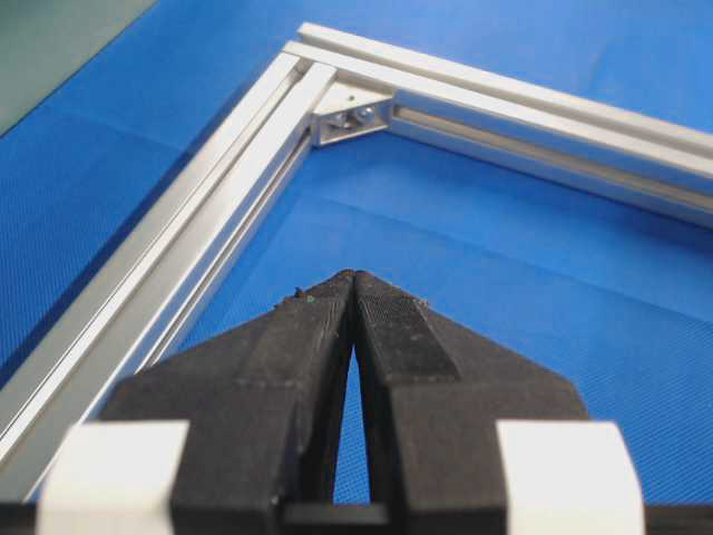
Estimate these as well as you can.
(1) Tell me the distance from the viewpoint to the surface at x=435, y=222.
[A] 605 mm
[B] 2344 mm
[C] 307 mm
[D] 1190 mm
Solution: C
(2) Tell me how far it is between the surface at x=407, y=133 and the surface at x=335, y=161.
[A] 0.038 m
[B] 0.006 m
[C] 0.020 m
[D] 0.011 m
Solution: A
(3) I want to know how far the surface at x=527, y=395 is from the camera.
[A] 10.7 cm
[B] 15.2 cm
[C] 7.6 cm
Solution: C
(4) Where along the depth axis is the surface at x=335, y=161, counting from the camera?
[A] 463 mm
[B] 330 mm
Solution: B
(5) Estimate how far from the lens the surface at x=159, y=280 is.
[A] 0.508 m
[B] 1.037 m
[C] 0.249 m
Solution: C
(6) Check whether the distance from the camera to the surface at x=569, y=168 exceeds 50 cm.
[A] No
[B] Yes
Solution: A
